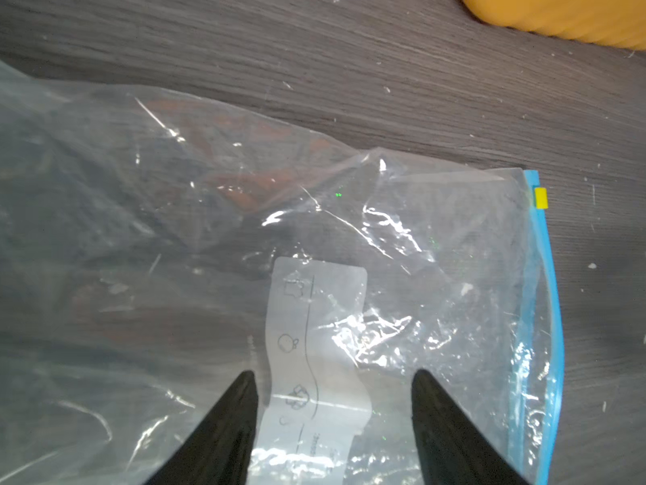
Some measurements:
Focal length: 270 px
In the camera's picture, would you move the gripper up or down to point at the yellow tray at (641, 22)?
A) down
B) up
B
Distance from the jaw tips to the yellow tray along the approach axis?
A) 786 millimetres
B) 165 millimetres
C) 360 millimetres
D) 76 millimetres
B
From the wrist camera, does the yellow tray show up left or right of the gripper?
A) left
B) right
B
